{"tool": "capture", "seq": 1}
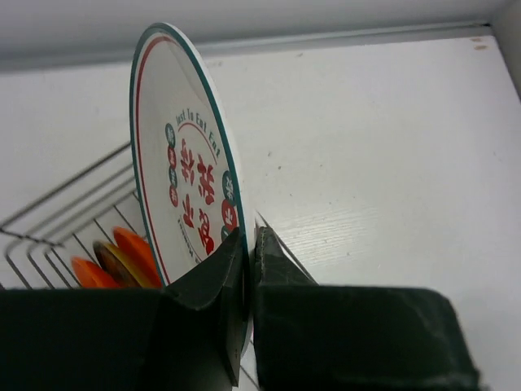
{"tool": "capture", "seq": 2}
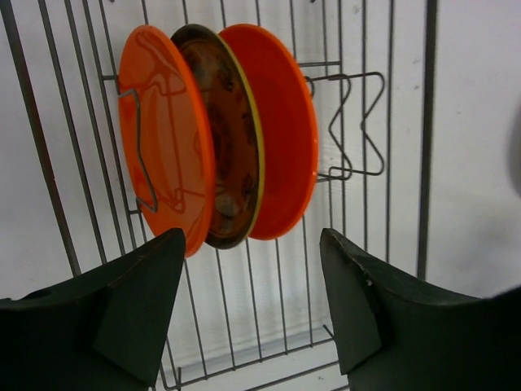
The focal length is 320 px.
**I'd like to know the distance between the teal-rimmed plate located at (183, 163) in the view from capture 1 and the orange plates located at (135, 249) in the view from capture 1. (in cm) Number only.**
16.1

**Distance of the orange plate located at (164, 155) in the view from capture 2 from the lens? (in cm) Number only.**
19.9

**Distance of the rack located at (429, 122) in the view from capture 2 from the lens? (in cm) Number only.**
36.3

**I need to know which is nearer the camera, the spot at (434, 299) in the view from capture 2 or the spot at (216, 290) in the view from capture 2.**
spot at (434, 299) in the view from capture 2

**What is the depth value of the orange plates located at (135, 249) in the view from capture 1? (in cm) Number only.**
32.9

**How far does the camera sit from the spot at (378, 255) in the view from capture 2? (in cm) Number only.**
38.1

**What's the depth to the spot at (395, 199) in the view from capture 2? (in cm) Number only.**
37.1

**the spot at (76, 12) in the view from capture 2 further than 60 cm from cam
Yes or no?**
no

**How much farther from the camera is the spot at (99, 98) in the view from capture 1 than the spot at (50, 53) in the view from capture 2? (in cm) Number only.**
22.2

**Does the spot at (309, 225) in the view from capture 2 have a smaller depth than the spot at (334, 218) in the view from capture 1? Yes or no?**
yes

